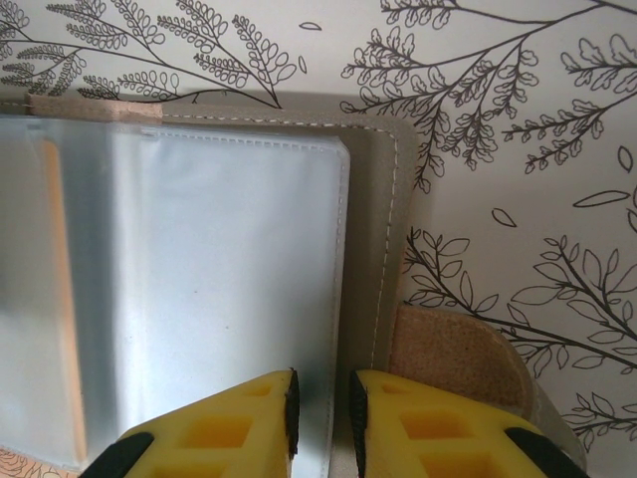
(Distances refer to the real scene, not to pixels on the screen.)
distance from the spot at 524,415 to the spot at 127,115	11.5cm
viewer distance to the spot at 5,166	9.9cm
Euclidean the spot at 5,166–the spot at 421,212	10.5cm
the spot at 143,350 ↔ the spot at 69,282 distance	2.7cm
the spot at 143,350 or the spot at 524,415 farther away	The spot at 143,350
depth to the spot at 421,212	8.5cm
